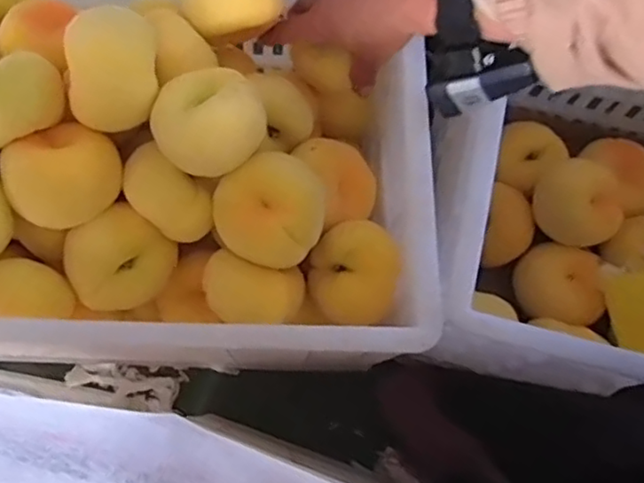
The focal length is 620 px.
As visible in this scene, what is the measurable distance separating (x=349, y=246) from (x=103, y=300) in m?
0.189

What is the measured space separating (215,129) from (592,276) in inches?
16.25

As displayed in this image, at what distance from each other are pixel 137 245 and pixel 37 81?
0.445 feet

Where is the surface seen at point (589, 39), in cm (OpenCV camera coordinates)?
(13.2, -10.1, 32.0)

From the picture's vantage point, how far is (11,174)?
0.404m

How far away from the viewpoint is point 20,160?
0.405 m

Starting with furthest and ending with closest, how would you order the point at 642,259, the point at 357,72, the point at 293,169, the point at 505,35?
the point at 642,259, the point at 357,72, the point at 293,169, the point at 505,35

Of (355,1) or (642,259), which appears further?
(642,259)

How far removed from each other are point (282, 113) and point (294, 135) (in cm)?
2.0

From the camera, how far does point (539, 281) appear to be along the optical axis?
0.632m

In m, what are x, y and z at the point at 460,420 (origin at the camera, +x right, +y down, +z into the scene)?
(0.107, 0.140, 0.514)

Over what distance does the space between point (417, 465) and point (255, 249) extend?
296 millimetres

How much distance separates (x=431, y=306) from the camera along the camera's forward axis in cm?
40.3

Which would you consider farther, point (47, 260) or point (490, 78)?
point (47, 260)

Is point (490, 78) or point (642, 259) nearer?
point (490, 78)

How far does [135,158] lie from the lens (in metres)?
0.431

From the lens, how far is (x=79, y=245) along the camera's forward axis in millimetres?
431

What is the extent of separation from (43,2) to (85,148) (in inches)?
5.07

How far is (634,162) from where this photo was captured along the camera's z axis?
64.4 centimetres

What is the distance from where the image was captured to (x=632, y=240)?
625 millimetres

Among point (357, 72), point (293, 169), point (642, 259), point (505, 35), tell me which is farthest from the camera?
point (642, 259)

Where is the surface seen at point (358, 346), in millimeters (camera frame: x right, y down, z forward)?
(21, 65, 393)

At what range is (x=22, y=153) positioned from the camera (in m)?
0.405
